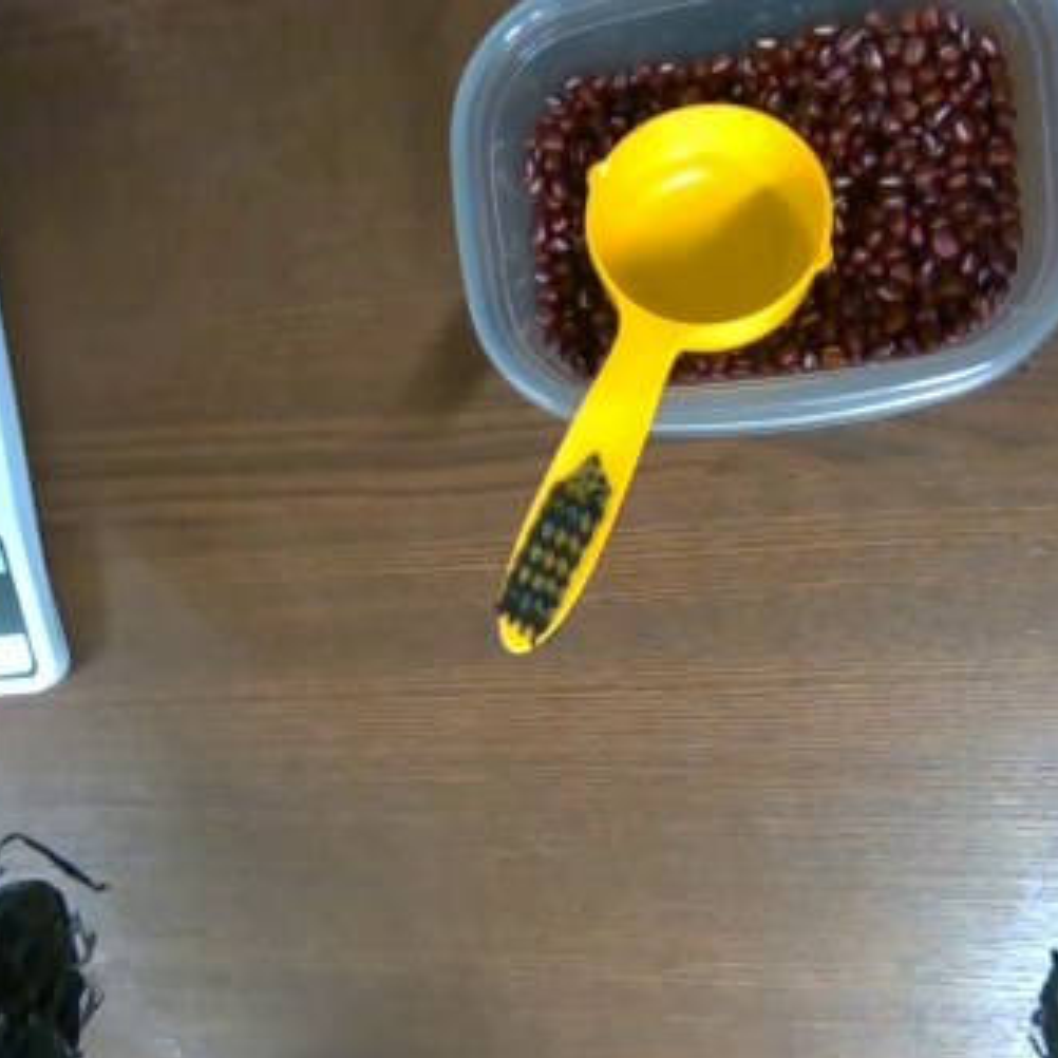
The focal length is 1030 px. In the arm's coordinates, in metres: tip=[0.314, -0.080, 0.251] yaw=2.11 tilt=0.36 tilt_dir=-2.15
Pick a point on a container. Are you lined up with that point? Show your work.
Container: pixel (736, 410)
Spot straight below the gripper: (707, 593)
Error right in the picture ≈ 0.010 m
Error up in the picture ≈ 0.057 m
Picture right, in the arm's axes = (cos(yaw), sin(yaw)) = (cos(2.11), sin(2.11)) = (-0.513, 0.858)
Picture up, in the arm's axes = (-sin(yaw), cos(yaw)) = (-0.858, -0.513)
Move = error right × picture right + error up × picture up = 0.010 × (-0.513, 0.858) + 0.057 × (-0.858, -0.513) = (-0.054, -0.021) m
New position = tip + move = (0.314, -0.080) + (-0.054, -0.021) = (0.260, -0.101) m
Distance to move = √((-0.054)² + (-0.021)²) = 0.058 m
Lined up (within 0.02 m)? 0.058 ≥ 0.02, so no
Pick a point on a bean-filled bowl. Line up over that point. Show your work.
Bean-filled bowl: pixel (936, 93)
Spot straight below the gripper: (707, 593)
Error right in the picture ≈ 0.061 m
Error up in the picture ≈ 0.143 m
Picture right, in the arm's axes = (cos(yaw), sin(yaw)) = (cos(2.11), sin(2.11)) = (-0.513, 0.858)
Picture up, in the arm's axes = (-sin(yaw), cos(yaw)) = (-0.858, -0.513)
Move = error right × picture right + error up × picture up = 0.061 × (-0.513, 0.858) + 0.143 × (-0.858, -0.513) = (-0.154, -0.021) m
New position = tip + move = (0.314, -0.080) + (-0.154, -0.021) = (0.160, -0.101) m
Distance to move = √((-0.154)² + (-0.021)²) = 0.155 m
Lined up before the move (within 0.02 m)? 0.155 ≥ 0.02, so no
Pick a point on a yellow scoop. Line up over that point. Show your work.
Yellow scoop: pixel (707, 191)
Spot straight below the gripper: (707, 593)
Error right in the picture ≈ 0.000 m
Error up in the picture ≈ 0.117 m
Picture right, in the arm's axes = (cos(yaw), sin(yaw)) = (cos(2.11), sin(2.11)) = (-0.513, 0.858)
Picture up, in the arm's axes = (-sin(yaw), cos(yaw)) = (-0.858, -0.513)
Move = error right × picture right + error up × picture up = 0.000 × (-0.513, 0.858) + 0.117 × (-0.858, -0.513) = (-0.100, -0.060) m
New position = tip + move = (0.314, -0.080) + (-0.100, -0.060) = (0.214, -0.140) m
Distance to move = √((-0.100)² + (-0.060)²) = 0.117 m
Lined up before the move (within 0.02 m)? 0.117 ≥ 0.02, so no
